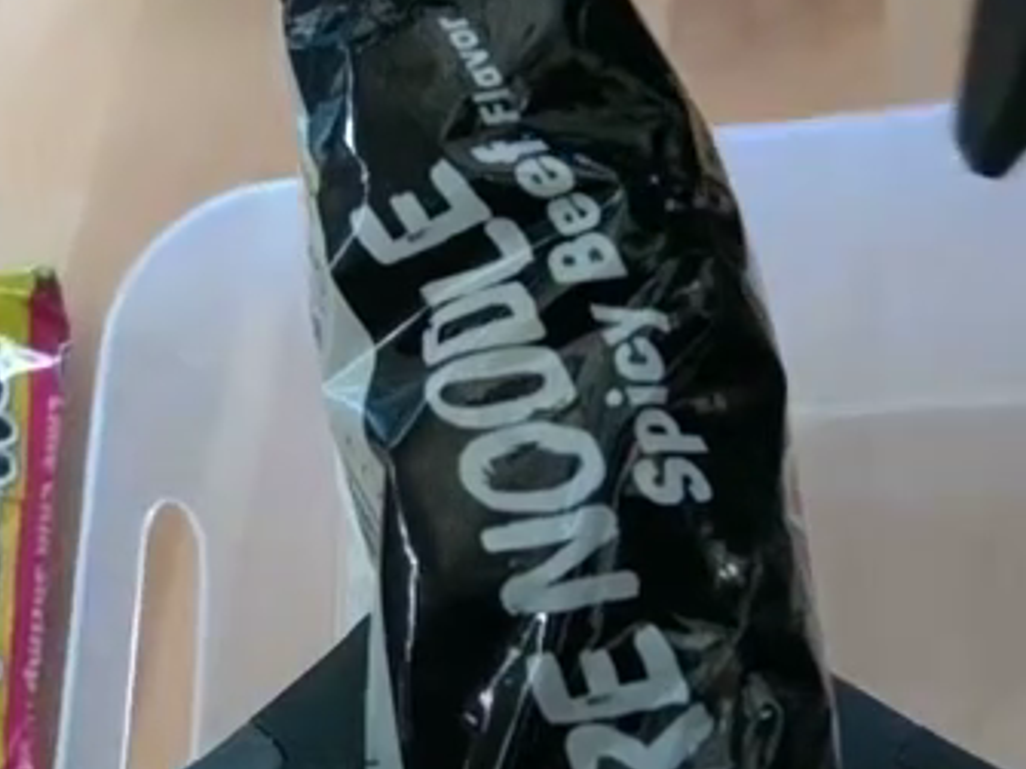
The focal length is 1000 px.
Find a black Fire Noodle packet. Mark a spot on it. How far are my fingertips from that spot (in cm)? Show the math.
Where the fingertips would meet: at (544, 636), depth: about 11.0 cm
Black Fire Noodle packet: at (543, 329), depth: about 6.8 cm
Ahead = object depth - fingertip depth = 6.8 - 11.0 = -4.2 cm
Right of the fingertips: about -0.4 cm
Down from the fingertips: about -2.8 cm
Total distance = sqrt(ahead^2 + right^2 + down^2) = sqrt((-4.2)^2 + (-0.4)^2 + (-2.8)^2) = 5.1 cm
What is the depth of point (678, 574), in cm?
6.2
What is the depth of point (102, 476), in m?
0.221
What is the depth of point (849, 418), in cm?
19.6
